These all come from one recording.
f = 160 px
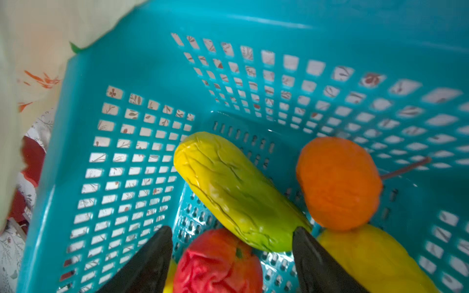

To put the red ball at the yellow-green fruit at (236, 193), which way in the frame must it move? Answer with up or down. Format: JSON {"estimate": "up"}
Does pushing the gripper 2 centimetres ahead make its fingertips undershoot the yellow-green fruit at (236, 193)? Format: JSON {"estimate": true}
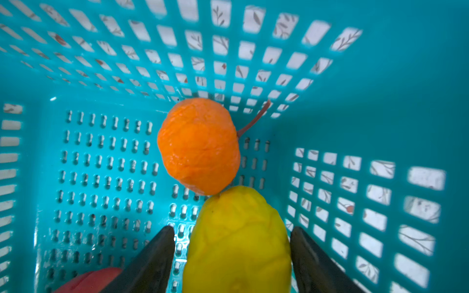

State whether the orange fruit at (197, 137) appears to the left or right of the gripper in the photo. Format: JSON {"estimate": "left"}
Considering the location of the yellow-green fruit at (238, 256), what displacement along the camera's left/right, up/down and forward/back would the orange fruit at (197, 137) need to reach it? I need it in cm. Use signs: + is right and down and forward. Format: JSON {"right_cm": 2.0, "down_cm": 5.0, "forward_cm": -1.0}
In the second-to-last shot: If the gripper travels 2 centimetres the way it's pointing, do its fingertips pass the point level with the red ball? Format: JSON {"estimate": true}
